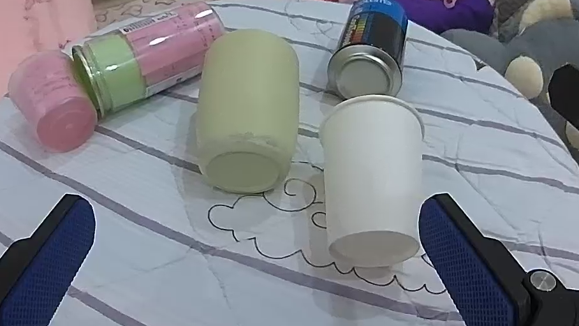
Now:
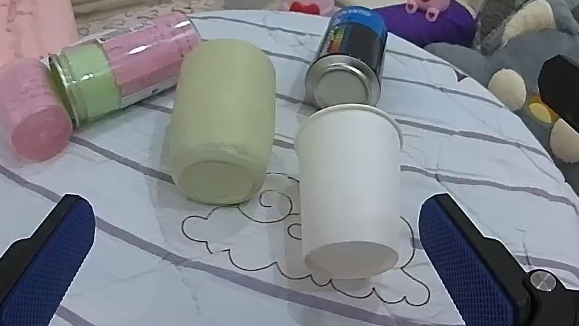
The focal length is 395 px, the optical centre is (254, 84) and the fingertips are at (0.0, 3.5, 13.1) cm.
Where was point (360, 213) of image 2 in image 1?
[382, 203]
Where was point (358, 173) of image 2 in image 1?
[383, 165]
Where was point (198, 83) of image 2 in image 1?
[223, 74]
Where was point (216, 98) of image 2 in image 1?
[241, 89]
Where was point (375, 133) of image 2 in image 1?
[397, 124]
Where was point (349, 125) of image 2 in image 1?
[372, 116]
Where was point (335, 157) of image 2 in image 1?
[358, 148]
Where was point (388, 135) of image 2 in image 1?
[409, 125]
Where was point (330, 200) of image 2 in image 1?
[353, 189]
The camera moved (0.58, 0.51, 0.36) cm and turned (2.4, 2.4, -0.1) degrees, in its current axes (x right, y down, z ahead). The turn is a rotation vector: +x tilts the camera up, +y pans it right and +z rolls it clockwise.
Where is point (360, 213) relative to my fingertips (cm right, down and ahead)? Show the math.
Match in image 1: (382, 203)
Lens distortion: too large to triangulate
Depth by eye ≈ 18.6 cm
Right of the camera ≈ 5.3 cm
Down from the camera ≈ 6.4 cm
Offset = (right, down, depth) - fingertips = (5.3, 6.4, 18.6) - (0.0, 3.5, 13.1) = (5.3, 2.9, 5.5) cm
Between the fingers? no
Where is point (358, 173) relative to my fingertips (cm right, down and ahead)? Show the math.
Match in image 1: (383, 165)
Lens distortion: small
With the camera's turn undone = (383, 165) rotated by (-2.4, -2.4, 0.1) degrees = (366, 181)
Parallax in x = 366 - 358 = 8 px, too small to triangulate
Depth by eye ≈ 20.0 cm
Right of the camera ≈ 5.5 cm
Down from the camera ≈ 4.7 cm
Offset = (right, down, depth) - fingertips = (5.5, 4.7, 20.0) - (0.0, 3.5, 13.1) = (5.5, 1.2, 6.9) cm
Between the fingers? no
